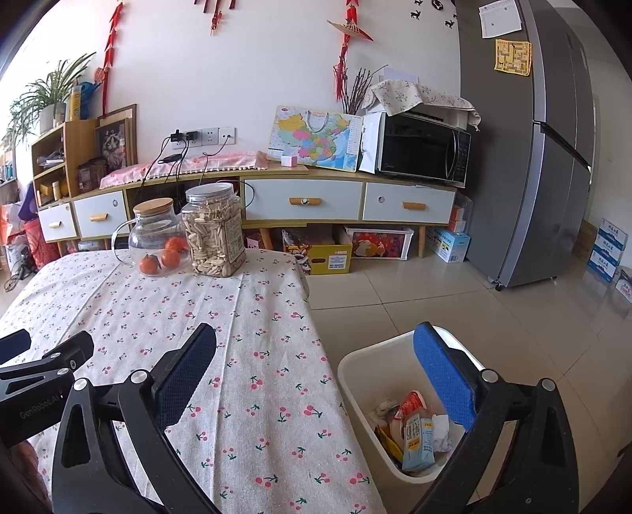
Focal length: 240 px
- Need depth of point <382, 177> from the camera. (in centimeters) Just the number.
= 97.5
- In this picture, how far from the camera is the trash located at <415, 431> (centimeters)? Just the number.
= 32.2
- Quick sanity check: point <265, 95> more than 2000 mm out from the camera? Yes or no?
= no
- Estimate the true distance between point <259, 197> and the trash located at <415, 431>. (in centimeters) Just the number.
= 89.7
